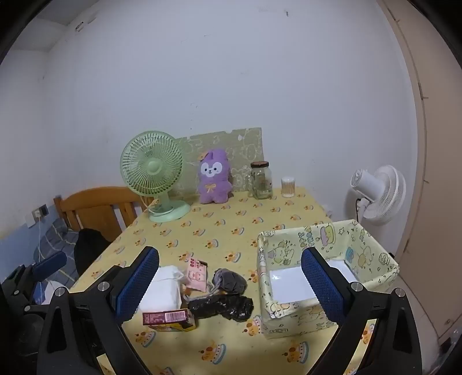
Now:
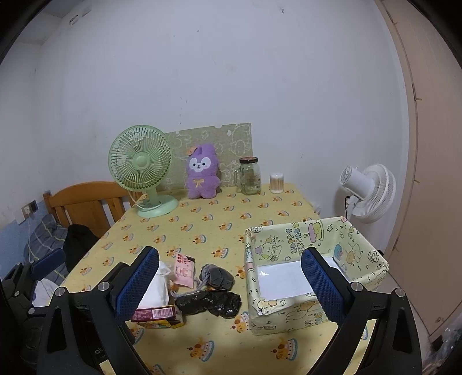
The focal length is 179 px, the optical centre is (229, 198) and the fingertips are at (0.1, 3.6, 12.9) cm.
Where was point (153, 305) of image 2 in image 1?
[166, 309]
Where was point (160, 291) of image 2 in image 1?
[172, 295]
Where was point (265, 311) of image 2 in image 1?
[278, 314]
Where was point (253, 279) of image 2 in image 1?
[266, 282]
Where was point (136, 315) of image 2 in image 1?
[148, 318]
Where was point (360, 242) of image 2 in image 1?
[371, 245]
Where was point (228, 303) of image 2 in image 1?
[241, 307]
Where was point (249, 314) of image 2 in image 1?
[262, 317]
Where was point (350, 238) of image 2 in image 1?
[362, 241]
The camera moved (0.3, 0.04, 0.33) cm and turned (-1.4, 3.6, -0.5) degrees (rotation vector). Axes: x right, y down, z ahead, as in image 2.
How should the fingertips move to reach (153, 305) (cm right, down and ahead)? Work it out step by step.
Same point in image 1: (166, 309)
Lens distortion: too large to triangulate
Depth by eye ≈ 21.8 cm
Right of the camera ≈ -11.6 cm
Down from the camera ≈ 16.3 cm
From the fingertips = (right, down, depth) − fingertips = (-11.6, 16.3, 21.8) − (0.1, 3.6, 12.9) = (-11.7, 12.7, 8.9) cm
Is that point where the fingertips would close? no
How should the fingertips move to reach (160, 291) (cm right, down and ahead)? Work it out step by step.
Same point in image 1: (172, 295)
Lens distortion: too large to triangulate
Depth by eye ≈ 23.6 cm
Right of the camera ≈ -10.9 cm
Down from the camera ≈ 14.5 cm
From the fingertips = (right, down, depth) − fingertips = (-10.9, 14.5, 23.6) − (0.1, 3.6, 12.9) = (-11.0, 10.9, 10.7) cm
Is that point where the fingertips would close? no
